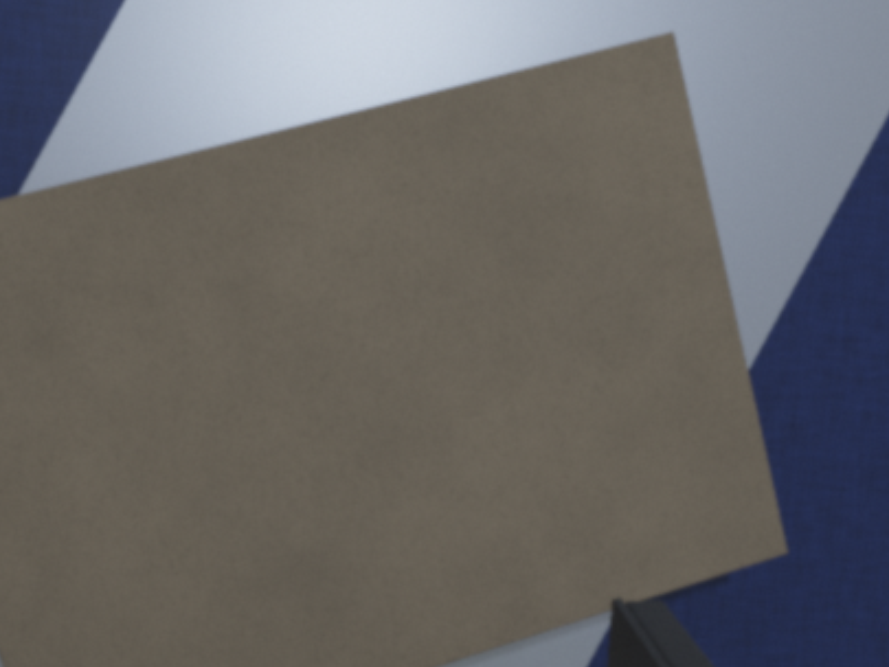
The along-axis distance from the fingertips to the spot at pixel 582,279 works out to 18 cm.
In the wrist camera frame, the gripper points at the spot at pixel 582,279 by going up.
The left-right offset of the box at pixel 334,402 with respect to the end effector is 2 cm right.
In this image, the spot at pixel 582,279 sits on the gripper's right.
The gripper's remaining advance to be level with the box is 16 cm.
